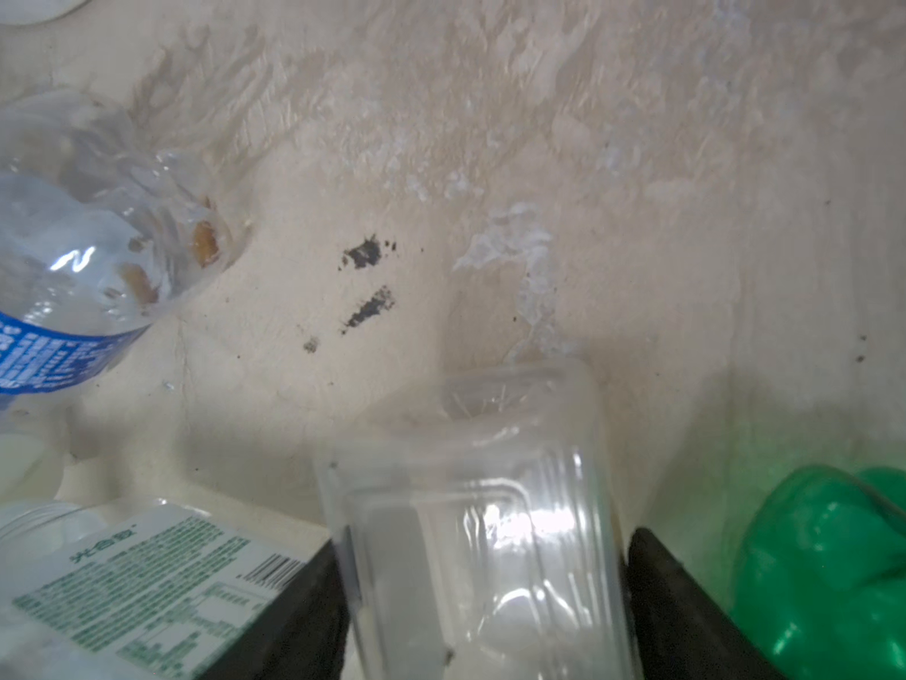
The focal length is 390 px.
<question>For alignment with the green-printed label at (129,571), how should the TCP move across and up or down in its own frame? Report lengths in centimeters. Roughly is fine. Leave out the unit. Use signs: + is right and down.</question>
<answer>[-12, 3]</answer>
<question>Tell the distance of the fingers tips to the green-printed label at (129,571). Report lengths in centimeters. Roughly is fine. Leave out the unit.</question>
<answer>13</answer>
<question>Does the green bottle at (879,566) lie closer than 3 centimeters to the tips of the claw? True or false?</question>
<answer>False.</answer>
